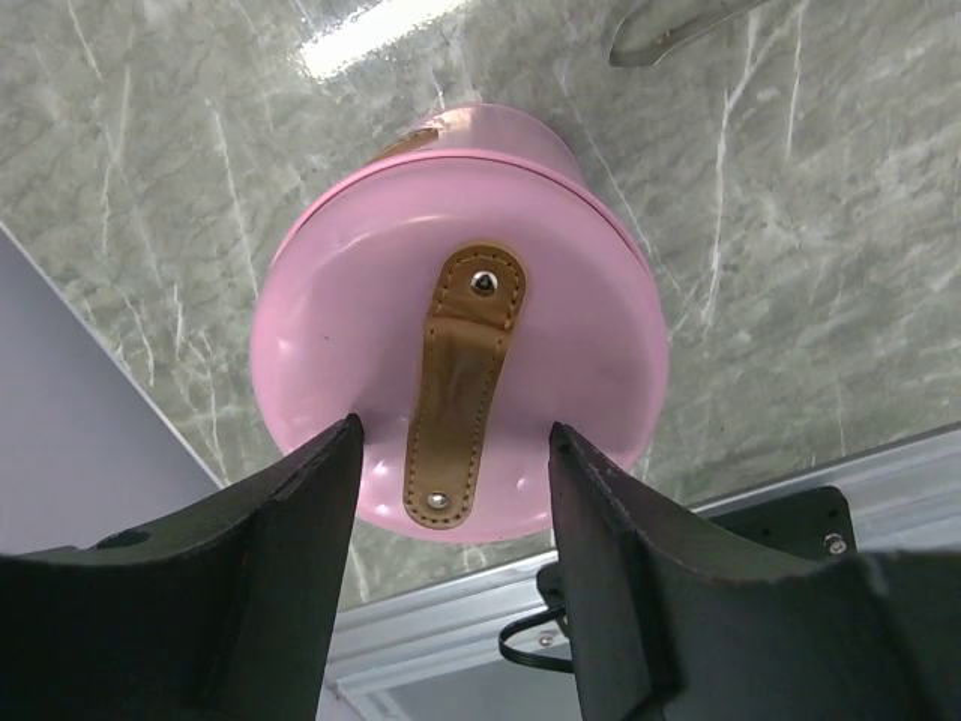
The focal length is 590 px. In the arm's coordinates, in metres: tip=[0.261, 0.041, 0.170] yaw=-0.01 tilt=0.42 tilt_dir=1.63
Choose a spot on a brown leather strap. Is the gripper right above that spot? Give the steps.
Brown leather strap: at (458, 383)
Going straight down, the gripper lands at: (455, 434)
Offset right in the picture ≈ 0.002 m
Offset up in the picture ≈ 0.019 m
Picture right, in the arm's axes = (cos(yaw), sin(yaw)) = (cos(-0.01), sin(-0.01)) = (1.000, -0.010)
Picture up, in the arm's axes = (-sin(yaw), cos(yaw)) = (0.010, 1.000)
Move = offset right × picture right + offset up × picture up = 0.002 × (1.000, -0.010) + 0.019 × (0.010, 1.000) = (0.002, 0.019) m
New position = tip + move = (0.261, 0.041) + (0.002, 0.019) = (0.263, 0.060) m
Length of the move = √(0.002² + 0.019²) = 0.019 m
Lined up (within 0.02 m)? 0.019 < 0.02, so yes
